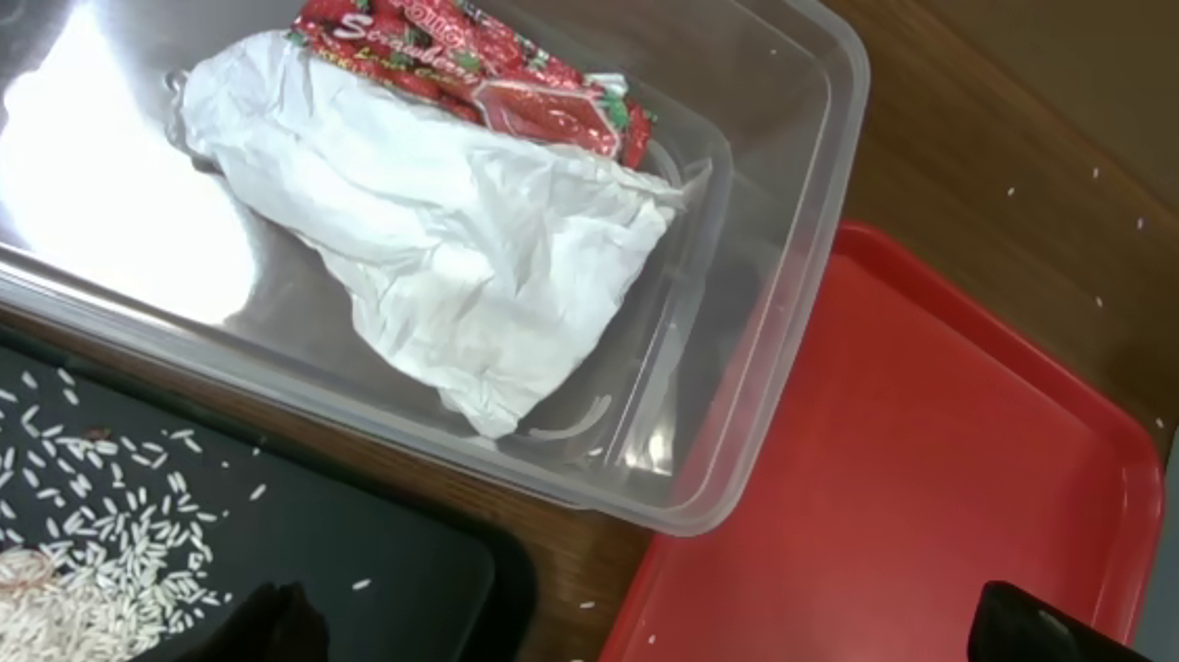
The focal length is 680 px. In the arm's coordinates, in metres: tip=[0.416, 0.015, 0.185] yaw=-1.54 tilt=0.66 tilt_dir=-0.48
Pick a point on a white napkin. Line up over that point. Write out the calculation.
White napkin: at (480, 264)
Going straight down, the gripper lands at: (476, 507)
Error right in the image ≈ -0.005 m
Error up in the image ≈ 0.094 m
Image right, in the arm's axes = (cos(yaw), sin(yaw)) = (cos(-1.54), sin(-1.54)) = (0.031, -1.000)
Image up, in the arm's axes = (-sin(yaw), cos(yaw)) = (1.000, 0.031)
Move = error right × image right + error up × image up = -0.005 × (0.031, -1.000) + 0.094 × (1.000, 0.031) = (0.094, 0.008) m
New position = tip + move = (0.416, 0.015) + (0.094, 0.008) = (0.510, 0.023) m
Length of the move = √(0.094² + 0.008²) = 0.094 m
Lined up before moving (within 0.02 m)? 0.094 ≥ 0.02, so no
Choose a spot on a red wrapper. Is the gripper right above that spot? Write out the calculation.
Red wrapper: at (470, 59)
Going straight down, the gripper lands at: (476, 507)
Error right in the image ≈ -0.012 m
Error up in the image ≈ 0.175 m
Image right, in the arm's axes = (cos(yaw), sin(yaw)) = (cos(-1.54), sin(-1.54)) = (0.031, -1.000)
Image up, in the arm's axes = (-sin(yaw), cos(yaw)) = (1.000, 0.031)
Move = error right × image right + error up × image up = -0.012 × (0.031, -1.000) + 0.175 × (1.000, 0.031) = (0.175, 0.017) m
New position = tip + move = (0.416, 0.015) + (0.175, 0.017) = (0.591, 0.032) m
Length of the move = √(0.175² + 0.017²) = 0.176 m
Lined up (within 0.02 m)? 0.176 ≥ 0.02, so no
